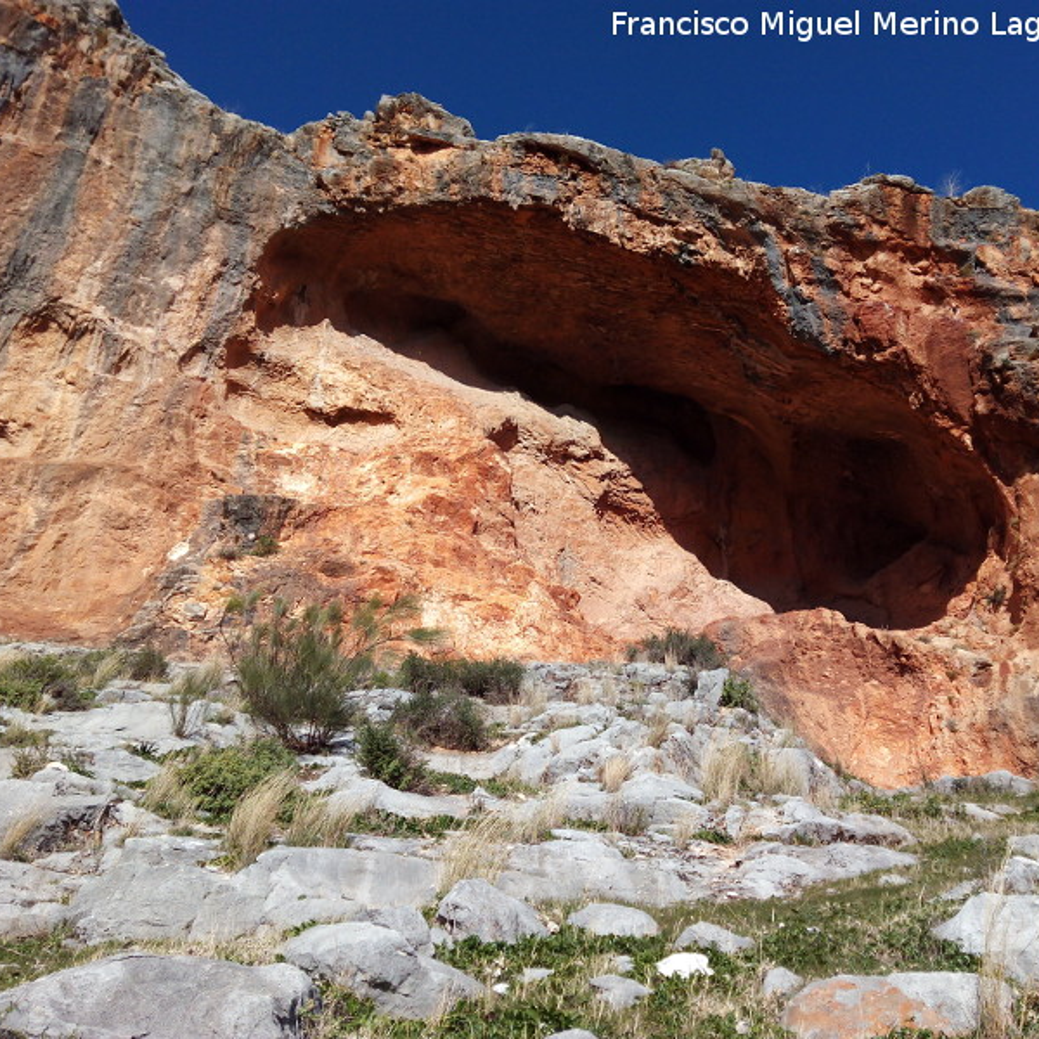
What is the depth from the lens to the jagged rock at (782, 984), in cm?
430.5
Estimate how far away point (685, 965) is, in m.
4.50
